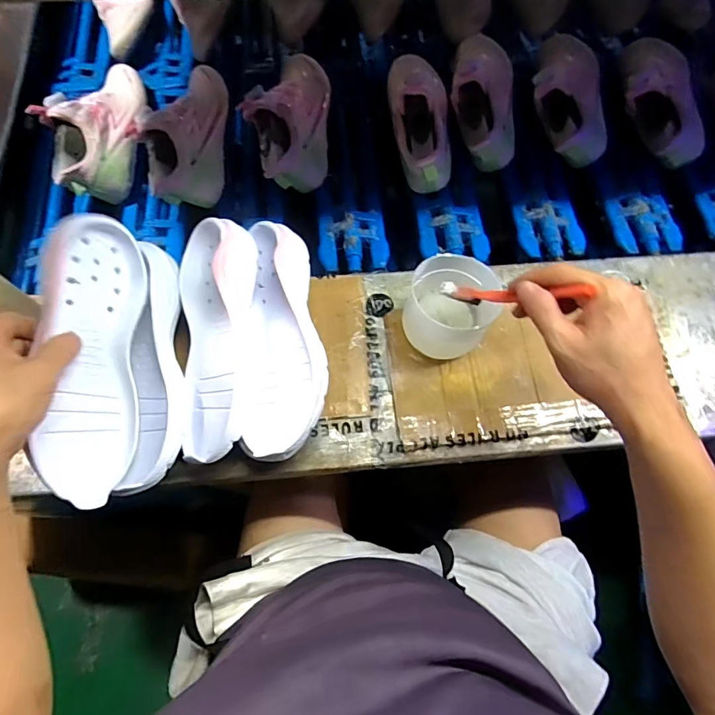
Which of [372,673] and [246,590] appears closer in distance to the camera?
[372,673]

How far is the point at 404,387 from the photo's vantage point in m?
0.510

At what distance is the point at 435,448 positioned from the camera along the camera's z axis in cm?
49.0

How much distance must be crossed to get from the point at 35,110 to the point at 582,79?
754mm

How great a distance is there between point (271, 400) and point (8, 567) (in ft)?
0.773

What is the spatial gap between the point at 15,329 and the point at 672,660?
574mm

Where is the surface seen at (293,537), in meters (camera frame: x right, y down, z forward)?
(-0.080, 0.226, 0.567)

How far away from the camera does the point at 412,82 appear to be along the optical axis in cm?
59.3

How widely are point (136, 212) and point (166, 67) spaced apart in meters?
0.280

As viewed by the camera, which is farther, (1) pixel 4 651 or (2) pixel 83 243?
(2) pixel 83 243

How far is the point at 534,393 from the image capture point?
1.681ft

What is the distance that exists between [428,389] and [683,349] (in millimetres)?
312

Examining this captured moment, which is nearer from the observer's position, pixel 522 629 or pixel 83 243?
pixel 83 243

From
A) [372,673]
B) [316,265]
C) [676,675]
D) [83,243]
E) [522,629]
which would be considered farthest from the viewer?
[316,265]

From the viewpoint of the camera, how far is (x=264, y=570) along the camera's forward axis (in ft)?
1.656

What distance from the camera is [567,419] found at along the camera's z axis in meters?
0.500

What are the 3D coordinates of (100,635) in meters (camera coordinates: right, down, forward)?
(-0.598, 0.647, 1.053)

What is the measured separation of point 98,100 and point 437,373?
622 mm

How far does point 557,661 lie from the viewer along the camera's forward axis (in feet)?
1.539

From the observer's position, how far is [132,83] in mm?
680

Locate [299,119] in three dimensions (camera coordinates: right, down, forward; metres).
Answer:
(-0.080, -0.327, 0.621)

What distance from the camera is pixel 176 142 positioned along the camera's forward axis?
60.1 centimetres

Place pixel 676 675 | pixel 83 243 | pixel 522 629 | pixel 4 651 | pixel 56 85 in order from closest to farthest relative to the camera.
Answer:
pixel 4 651 < pixel 676 675 < pixel 83 243 < pixel 522 629 < pixel 56 85
